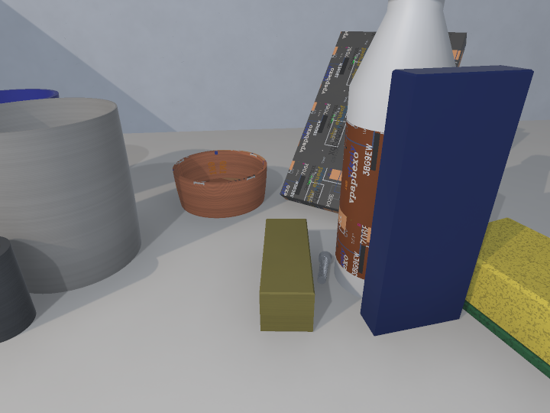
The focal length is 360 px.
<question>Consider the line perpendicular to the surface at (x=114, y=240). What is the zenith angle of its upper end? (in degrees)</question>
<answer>~87°</answer>
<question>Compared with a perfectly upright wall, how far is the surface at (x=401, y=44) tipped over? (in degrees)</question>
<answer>~23°</answer>
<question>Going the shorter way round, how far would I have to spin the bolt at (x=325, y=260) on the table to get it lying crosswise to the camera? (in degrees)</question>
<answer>~78°</answer>
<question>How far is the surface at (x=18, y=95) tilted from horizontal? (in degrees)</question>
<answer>~83°</answer>
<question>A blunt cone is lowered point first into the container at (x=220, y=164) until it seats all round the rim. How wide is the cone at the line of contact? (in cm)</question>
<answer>~8.4cm</answer>
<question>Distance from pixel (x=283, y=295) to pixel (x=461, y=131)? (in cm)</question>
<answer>~11.6cm</answer>
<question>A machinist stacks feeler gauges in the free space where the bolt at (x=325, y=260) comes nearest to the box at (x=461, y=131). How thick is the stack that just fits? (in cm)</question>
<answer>~3.1cm</answer>
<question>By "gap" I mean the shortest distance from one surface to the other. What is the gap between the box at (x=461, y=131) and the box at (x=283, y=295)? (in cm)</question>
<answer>~2.9cm</answer>
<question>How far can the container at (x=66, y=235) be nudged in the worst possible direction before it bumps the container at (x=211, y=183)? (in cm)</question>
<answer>~4.5cm</answer>
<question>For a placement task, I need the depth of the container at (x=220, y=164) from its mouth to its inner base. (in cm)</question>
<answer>~3.0cm</answer>
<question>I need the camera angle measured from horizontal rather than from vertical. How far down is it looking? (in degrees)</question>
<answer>~27°</answer>
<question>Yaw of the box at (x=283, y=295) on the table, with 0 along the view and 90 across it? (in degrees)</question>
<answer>~2°</answer>
